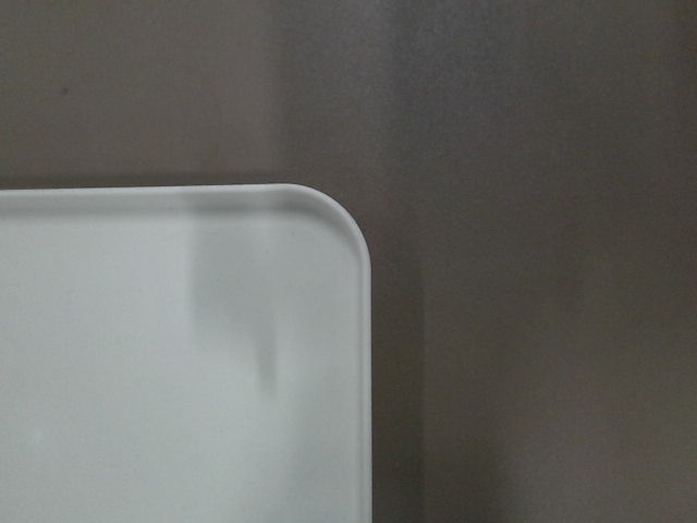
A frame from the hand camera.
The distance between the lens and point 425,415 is 7.4 inches.
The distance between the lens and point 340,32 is 7.3 inches.
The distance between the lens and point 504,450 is 7.3 inches.
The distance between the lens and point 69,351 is 7.9 inches.
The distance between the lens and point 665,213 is 6.9 inches.
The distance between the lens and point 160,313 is 7.7 inches.
